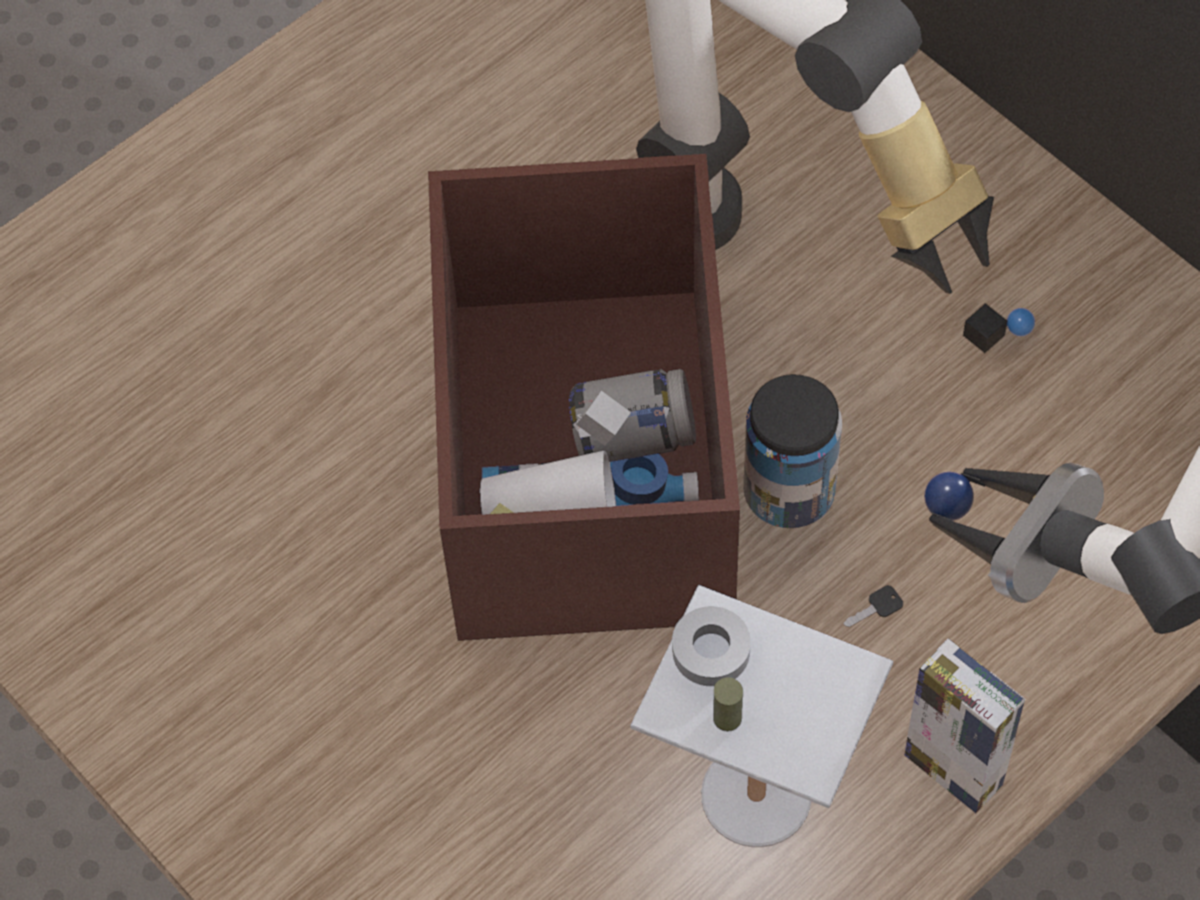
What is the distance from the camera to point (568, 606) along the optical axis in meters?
2.489

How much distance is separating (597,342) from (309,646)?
1.394 feet

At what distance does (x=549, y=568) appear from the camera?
7.947 ft

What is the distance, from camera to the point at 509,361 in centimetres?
268.7

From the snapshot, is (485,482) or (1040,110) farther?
(1040,110)

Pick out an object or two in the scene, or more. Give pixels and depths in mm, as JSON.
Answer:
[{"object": "jar", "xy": [648, 416], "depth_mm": 2471}, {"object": "block", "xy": [985, 328], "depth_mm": 2660}]

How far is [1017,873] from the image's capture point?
11.019 ft

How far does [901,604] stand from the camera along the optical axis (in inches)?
100.04

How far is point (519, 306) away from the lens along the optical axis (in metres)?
2.719

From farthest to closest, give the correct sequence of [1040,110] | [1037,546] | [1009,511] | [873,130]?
[1040,110], [1009,511], [873,130], [1037,546]

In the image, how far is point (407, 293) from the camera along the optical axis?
2734 millimetres

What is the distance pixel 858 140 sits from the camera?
2.814 meters

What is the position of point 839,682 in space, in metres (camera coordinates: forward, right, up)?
(2.263, 0.199, -0.193)

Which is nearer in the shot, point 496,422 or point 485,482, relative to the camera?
point 485,482

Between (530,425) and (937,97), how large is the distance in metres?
0.575

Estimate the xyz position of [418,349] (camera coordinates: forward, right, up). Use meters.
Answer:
(2.700, -0.180, 0.100)

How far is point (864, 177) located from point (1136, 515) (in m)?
0.464

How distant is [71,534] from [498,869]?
21.25 inches
